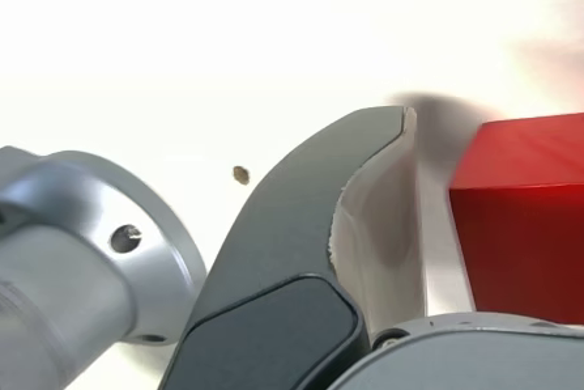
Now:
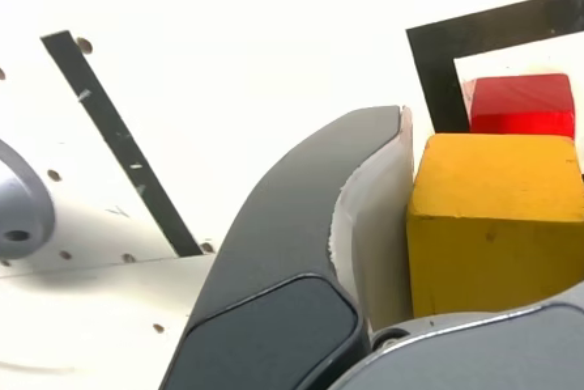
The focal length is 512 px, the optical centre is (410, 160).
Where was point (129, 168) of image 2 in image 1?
hidden
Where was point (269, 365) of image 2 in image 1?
on the gripper
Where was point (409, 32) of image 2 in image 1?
out of view
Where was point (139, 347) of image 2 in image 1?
out of view
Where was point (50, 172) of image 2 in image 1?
hidden
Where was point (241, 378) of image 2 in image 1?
on the gripper
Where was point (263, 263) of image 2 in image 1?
on the gripper
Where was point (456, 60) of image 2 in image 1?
out of view
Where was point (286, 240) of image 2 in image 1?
on the gripper
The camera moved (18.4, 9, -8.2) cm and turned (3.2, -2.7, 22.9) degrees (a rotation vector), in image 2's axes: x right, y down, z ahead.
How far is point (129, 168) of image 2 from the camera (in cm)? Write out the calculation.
In image 1: hidden, so can't triangulate
Depth ≈ 30.0 cm
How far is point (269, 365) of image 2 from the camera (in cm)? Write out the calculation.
In image 1: it moves with the camera, so can't triangulate
Depth ≈ 6.3 cm
